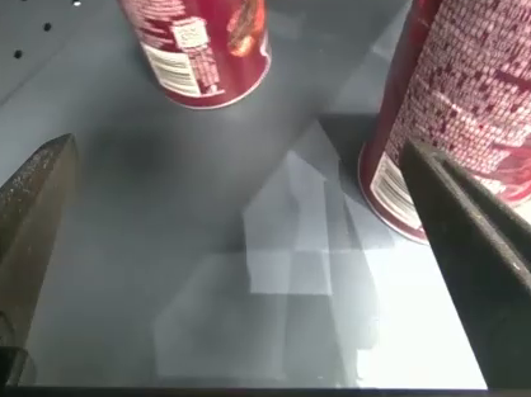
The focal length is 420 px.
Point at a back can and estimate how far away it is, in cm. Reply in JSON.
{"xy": [194, 17], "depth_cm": 16.6}
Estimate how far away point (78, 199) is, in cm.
21.4
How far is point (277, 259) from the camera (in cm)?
18.2
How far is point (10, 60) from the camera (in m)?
0.245
